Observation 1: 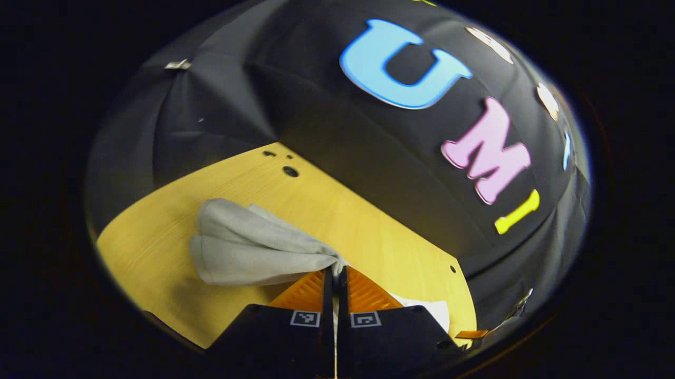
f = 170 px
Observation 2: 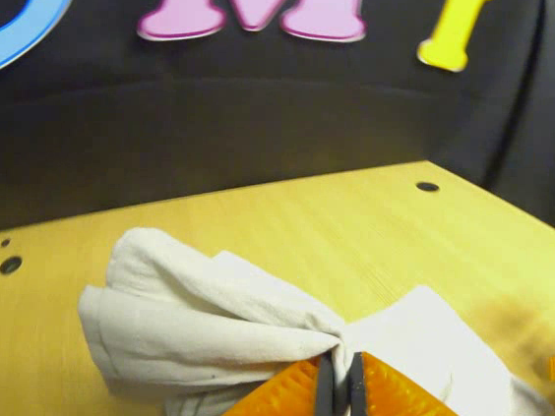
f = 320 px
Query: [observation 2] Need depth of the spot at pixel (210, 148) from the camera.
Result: about 18.5 inches
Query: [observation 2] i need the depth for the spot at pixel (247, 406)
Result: about 3.3 inches
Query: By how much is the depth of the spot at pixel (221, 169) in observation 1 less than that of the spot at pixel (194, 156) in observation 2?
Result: 5.5 inches
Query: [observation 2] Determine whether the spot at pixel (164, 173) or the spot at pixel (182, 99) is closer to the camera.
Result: the spot at pixel (182, 99)
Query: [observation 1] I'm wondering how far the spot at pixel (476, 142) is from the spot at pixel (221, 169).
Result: about 26.4 inches
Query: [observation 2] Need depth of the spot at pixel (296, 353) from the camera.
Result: about 4.8 inches
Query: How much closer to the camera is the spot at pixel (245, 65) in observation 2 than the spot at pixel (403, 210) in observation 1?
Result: 8.1 inches
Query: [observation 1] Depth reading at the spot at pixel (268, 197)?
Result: about 14.3 inches
